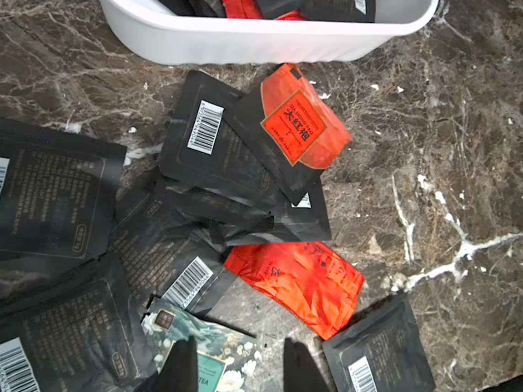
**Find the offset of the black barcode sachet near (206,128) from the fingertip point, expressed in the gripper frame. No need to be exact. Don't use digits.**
left by three centimetres, then up by three centimetres, then forward by thirteen centimetres

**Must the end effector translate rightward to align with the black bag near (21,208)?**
no

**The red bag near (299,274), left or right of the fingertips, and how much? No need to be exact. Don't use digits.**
right by four centimetres

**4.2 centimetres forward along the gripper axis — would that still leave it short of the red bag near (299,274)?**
yes

